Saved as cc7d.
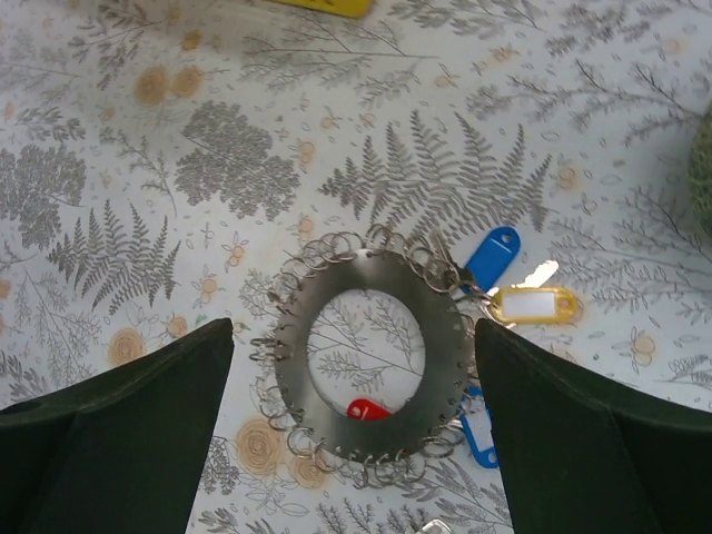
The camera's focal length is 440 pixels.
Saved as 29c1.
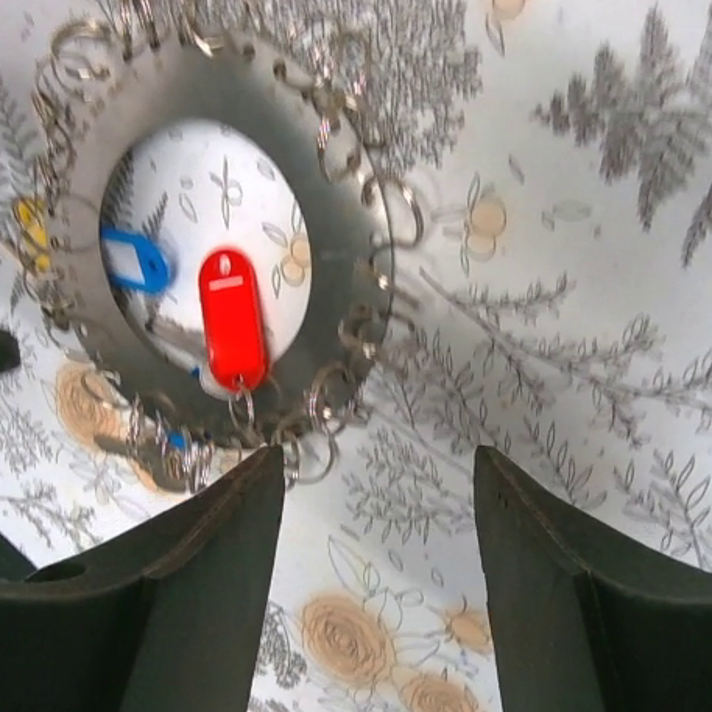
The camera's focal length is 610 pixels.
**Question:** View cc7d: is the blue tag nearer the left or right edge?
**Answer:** Right.

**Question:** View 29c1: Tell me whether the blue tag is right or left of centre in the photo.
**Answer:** Left.

